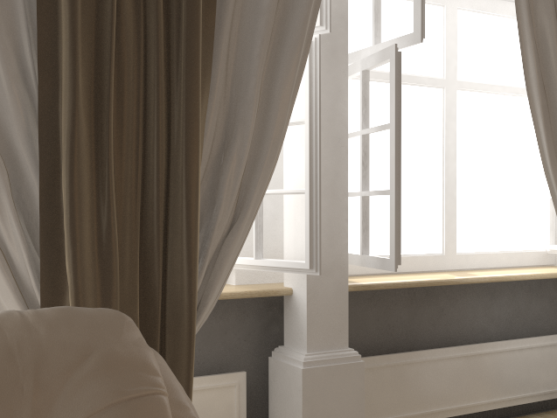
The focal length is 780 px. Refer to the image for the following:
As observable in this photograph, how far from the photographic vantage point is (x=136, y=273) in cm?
242

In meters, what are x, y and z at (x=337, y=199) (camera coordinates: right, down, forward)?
(0.25, -0.04, 3.21)

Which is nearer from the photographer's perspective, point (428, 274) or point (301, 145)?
point (301, 145)

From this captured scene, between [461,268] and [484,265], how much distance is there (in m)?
0.17

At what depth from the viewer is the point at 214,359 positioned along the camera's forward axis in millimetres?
3352

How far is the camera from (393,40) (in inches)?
130

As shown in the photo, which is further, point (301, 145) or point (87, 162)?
point (301, 145)

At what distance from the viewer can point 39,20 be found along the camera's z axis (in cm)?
227

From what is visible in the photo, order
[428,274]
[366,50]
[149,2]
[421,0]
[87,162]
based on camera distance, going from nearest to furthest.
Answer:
[87,162] → [149,2] → [421,0] → [366,50] → [428,274]

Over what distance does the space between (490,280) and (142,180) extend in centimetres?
201

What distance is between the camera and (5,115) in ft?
7.53

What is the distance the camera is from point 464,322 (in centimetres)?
399

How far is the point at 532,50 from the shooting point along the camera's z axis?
321 cm

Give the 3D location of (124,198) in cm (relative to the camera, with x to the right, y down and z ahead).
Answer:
(-46, -3, 239)

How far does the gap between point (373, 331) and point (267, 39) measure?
5.49 ft

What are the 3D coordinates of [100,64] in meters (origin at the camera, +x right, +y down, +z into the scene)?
(-0.52, -0.42, 2.34)

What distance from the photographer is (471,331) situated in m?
4.01

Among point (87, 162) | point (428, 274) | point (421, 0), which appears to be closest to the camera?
point (87, 162)

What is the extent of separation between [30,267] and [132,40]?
0.74 meters

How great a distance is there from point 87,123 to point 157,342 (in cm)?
70

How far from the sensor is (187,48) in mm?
2433

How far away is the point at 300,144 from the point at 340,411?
111cm

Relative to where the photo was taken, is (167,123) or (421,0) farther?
(421,0)
